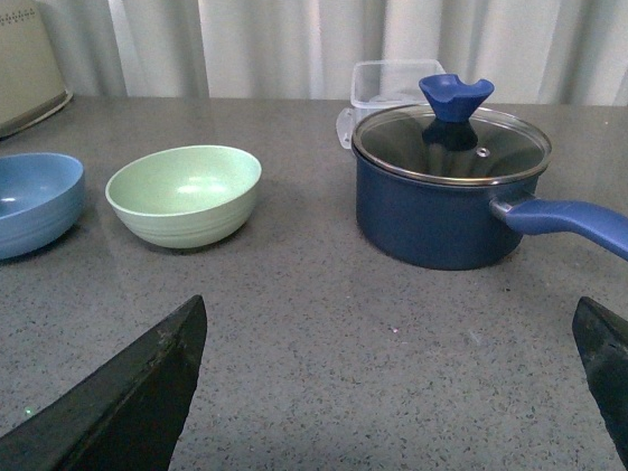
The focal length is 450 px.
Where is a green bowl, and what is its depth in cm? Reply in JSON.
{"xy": [185, 192], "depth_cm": 45.2}
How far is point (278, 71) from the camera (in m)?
0.777
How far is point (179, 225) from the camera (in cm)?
35.2
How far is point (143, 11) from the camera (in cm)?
69.8
